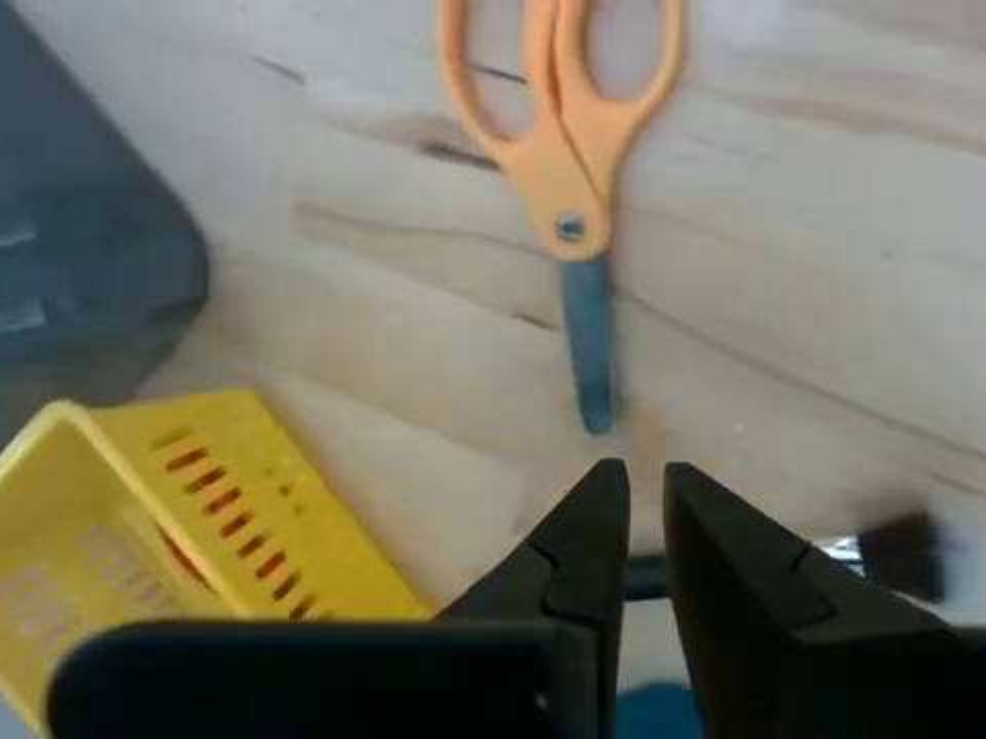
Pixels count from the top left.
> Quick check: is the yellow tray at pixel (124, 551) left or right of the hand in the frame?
left
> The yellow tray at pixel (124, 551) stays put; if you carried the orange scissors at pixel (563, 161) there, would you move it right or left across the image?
left
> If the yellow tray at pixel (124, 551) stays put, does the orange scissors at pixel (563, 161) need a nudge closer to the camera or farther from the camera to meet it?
farther
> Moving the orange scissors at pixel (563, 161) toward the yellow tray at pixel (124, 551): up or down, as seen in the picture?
down
